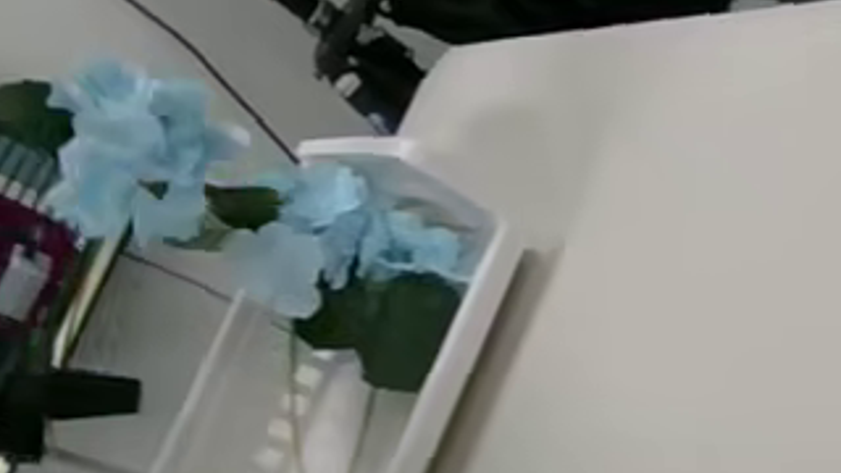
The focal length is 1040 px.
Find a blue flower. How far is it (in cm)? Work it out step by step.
Pixel: (287, 271)
Opposite edges: (237, 271), (321, 271)
Span in the image = 321 - 237 = 84 px
Physical span: about 5.8 cm
Distance from the camera = focal length * physical span / span in the image = 1040 * 5.8 / 84 = 71.8 cm
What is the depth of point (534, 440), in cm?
62.3
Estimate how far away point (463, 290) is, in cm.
74.6
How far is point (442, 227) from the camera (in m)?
0.770
